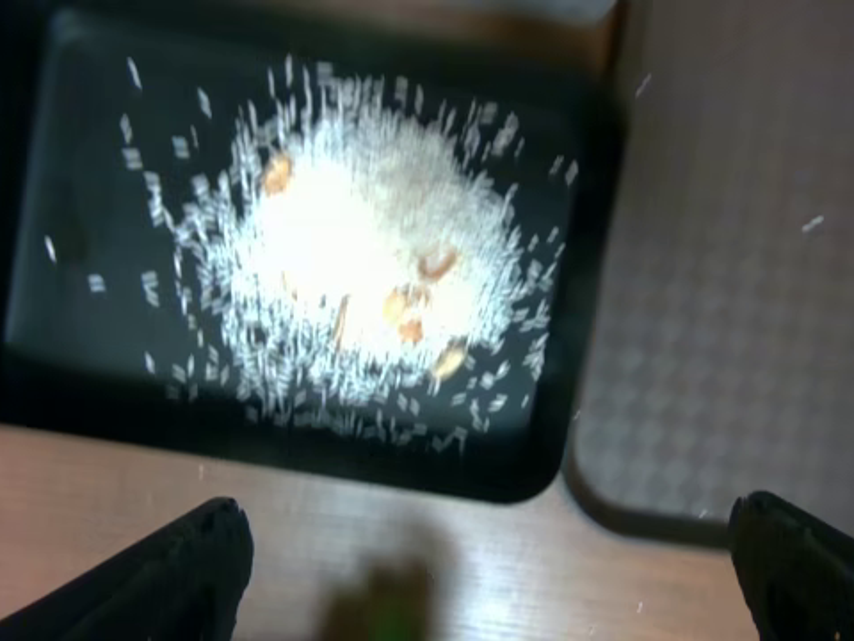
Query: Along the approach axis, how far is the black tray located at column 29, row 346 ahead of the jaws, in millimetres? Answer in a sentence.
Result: The remaining forward travel before the fingers are even with the black tray located at column 29, row 346 is 161 millimeters.
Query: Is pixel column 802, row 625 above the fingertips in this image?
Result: No.
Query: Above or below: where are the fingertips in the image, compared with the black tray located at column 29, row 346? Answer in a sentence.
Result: The fingertips appear below the black tray located at column 29, row 346 in the image.
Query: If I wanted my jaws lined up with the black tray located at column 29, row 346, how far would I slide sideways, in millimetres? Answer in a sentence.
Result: To line the gripper up with the black tray located at column 29, row 346, it needs to move 211 millimeters to the left.
